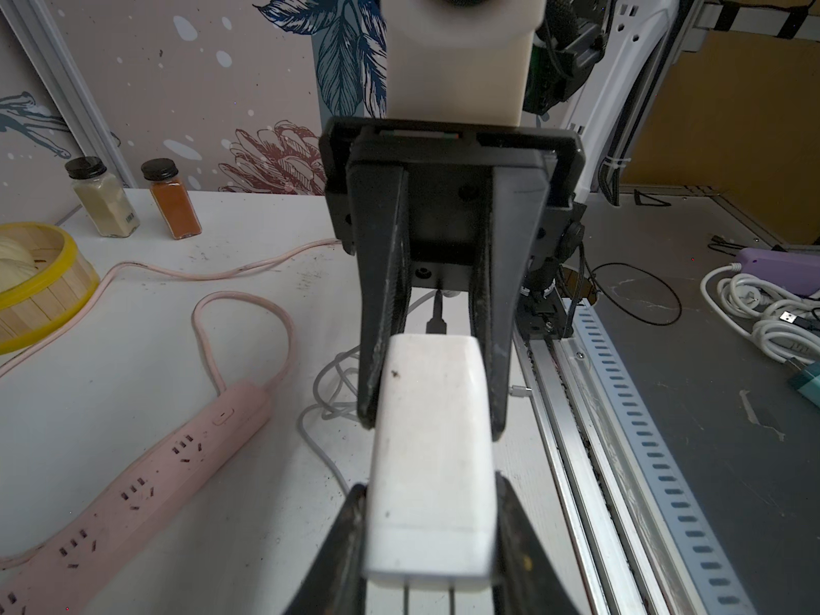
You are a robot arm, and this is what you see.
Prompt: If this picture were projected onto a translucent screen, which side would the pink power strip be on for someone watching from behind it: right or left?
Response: Right.

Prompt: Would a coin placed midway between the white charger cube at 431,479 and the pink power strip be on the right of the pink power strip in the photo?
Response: Yes.

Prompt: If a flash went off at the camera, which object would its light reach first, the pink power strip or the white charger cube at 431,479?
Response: The white charger cube.

